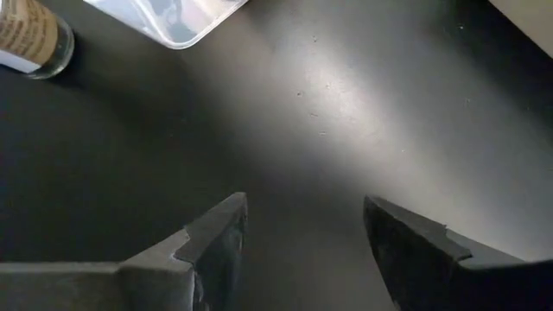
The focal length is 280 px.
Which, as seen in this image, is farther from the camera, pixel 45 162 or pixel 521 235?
pixel 45 162

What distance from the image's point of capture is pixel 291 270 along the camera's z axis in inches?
7.88

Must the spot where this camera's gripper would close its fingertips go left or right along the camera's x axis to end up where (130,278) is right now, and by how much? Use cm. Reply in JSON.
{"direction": "left", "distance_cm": 3.1}

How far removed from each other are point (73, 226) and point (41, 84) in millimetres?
128

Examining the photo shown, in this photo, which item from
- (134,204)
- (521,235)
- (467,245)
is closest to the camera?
(467,245)

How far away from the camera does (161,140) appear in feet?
0.72

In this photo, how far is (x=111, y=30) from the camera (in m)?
0.23

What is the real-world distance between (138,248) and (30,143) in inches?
5.35

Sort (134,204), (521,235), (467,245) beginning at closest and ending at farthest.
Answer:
(467,245) < (521,235) < (134,204)

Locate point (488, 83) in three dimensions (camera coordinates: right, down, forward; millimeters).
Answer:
(142, -50, 186)

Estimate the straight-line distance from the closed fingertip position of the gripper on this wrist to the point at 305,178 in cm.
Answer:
9.3

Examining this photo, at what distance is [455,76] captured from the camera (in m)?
0.19

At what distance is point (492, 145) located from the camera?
184 millimetres

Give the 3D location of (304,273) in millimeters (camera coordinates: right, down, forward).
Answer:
(19, 83, 199)

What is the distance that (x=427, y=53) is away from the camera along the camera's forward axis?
7.59 inches

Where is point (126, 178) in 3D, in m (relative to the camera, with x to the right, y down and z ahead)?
(-0.123, 0.017, 0.224)

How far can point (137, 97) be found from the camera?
22.6 centimetres

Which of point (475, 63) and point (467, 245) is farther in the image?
point (475, 63)

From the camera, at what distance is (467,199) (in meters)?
0.18

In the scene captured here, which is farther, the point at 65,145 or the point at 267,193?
the point at 65,145

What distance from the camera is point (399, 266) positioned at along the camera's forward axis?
7.9 cm

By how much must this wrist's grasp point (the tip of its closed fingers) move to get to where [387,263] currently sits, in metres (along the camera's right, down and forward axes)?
(0.023, 0.014, -0.023)

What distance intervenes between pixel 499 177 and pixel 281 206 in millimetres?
147

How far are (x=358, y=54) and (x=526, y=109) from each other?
0.379 ft

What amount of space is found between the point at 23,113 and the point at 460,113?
0.35 metres

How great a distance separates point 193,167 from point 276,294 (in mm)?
113

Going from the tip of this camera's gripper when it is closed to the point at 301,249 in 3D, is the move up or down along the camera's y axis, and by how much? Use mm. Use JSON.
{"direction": "down", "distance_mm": 47}
